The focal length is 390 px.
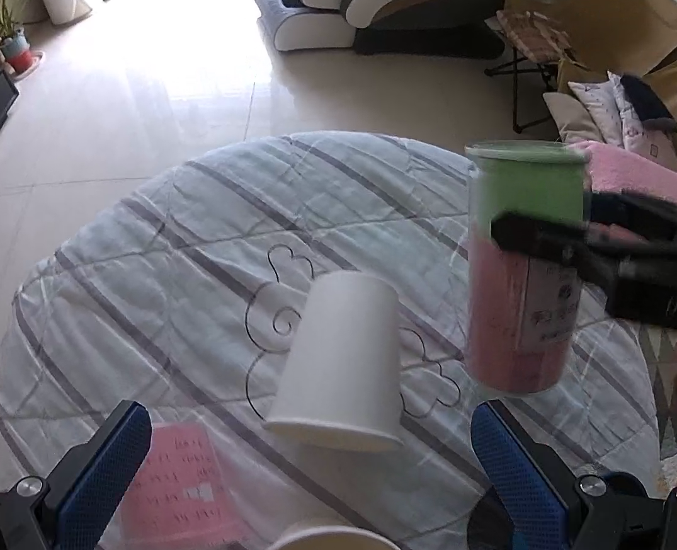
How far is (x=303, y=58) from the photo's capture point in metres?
1.46

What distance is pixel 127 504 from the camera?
143 mm

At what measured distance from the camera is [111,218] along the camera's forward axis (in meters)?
0.26

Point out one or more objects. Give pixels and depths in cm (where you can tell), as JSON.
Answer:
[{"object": "dark blue tin", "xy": [512, 532]}, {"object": "pink cup", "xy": [181, 491], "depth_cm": 15.1}, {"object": "round table", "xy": [128, 268], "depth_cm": 24.4}, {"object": "white paper cup", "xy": [339, 362], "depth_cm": 18.2}, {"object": "pink-covered sofa", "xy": [644, 179]}]

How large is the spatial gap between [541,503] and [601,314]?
28.6 cm

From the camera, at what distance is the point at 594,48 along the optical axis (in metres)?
1.20

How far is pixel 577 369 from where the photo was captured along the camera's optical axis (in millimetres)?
258

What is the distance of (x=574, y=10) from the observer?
4.007 ft

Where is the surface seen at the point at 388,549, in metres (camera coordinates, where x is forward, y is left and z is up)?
(0.125, -0.022, -0.108)

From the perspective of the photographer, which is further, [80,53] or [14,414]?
[80,53]

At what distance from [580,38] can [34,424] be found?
204.4 centimetres

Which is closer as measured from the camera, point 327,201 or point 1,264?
point 327,201

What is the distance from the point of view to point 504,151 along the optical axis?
14.9cm

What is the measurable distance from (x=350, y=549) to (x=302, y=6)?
1680 mm

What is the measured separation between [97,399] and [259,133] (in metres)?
1.19

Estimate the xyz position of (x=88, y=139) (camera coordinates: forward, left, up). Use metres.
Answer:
(1.158, 0.912, 0.518)

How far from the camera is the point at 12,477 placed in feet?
0.55

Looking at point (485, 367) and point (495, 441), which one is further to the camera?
point (485, 367)
